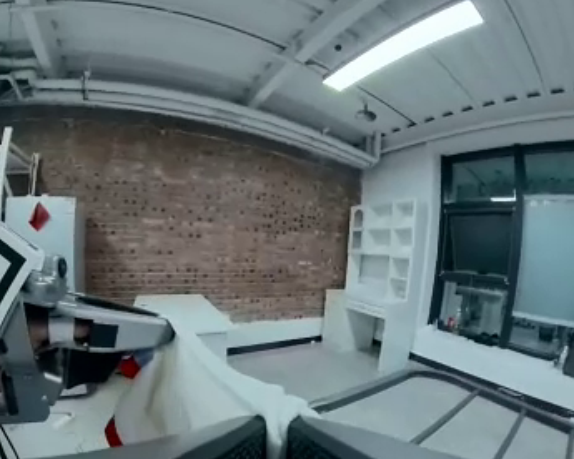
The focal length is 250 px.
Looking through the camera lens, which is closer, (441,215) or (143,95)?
(143,95)

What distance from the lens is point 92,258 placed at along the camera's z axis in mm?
1908

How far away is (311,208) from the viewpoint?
3199 mm

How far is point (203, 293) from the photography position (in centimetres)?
242.7

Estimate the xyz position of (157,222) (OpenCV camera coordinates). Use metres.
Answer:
(-1.217, -0.109, 2.250)

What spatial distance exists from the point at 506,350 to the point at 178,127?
4030mm

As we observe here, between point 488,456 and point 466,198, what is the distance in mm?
2661

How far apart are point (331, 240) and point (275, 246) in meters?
0.863

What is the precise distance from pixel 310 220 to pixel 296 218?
19.9 cm

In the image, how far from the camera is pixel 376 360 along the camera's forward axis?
2.528 meters

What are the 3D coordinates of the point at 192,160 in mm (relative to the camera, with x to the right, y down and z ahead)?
(-928, -710, 2460)

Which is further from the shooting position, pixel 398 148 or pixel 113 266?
pixel 398 148

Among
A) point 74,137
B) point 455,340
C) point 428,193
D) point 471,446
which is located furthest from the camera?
point 428,193

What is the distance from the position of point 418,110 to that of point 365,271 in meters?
2.102

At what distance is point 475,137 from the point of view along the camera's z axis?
2.369 m

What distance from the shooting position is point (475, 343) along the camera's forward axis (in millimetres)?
2147

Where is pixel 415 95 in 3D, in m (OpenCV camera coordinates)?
(1.267, -1.407, 2.368)

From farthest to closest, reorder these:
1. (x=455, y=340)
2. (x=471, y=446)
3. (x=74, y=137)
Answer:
(x=455, y=340)
(x=74, y=137)
(x=471, y=446)

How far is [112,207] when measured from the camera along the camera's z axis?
2.041 metres

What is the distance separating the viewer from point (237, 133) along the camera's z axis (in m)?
2.733

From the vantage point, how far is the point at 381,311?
7.725 feet

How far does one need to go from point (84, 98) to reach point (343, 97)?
2.406 meters

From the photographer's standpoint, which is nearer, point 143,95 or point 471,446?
point 471,446
